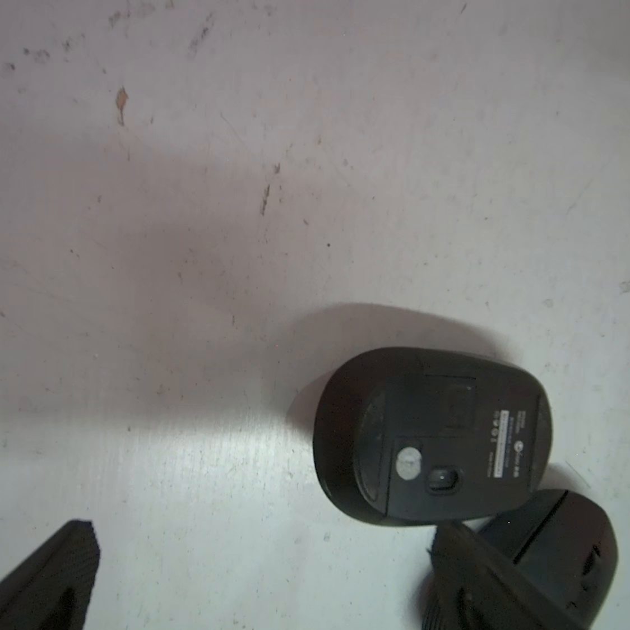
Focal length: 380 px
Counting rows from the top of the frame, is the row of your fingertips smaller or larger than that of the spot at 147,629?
The row number is smaller for the fingertips.
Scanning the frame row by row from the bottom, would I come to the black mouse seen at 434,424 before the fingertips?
Nope.
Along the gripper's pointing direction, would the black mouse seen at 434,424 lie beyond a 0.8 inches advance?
Yep
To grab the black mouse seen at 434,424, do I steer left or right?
Confirmed: right.
